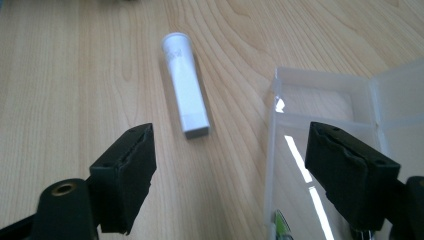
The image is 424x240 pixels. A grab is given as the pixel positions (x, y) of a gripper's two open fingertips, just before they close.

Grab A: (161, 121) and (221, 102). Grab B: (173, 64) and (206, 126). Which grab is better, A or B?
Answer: A

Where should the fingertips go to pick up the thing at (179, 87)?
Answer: [[160, 94], [212, 84]]

